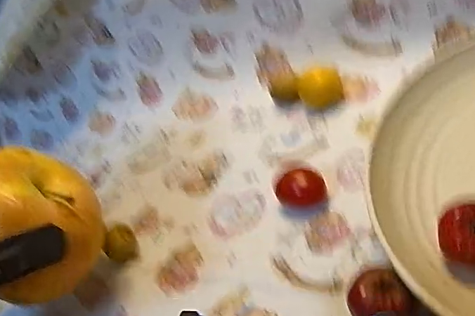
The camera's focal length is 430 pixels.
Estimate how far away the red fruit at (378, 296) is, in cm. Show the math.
Physical span ≈ 2.6 cm
Endpoints: (348, 291), (416, 302)
Apparent span = √((416 − 348)² + (302 − 291)²) = 69 px
Depth = focal length × physical span ÷ apparent span = 430 × 2.6 ÷ 69 = 16.2 cm
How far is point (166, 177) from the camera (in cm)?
29.8
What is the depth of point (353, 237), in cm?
20.0
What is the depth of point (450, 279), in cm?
15.6
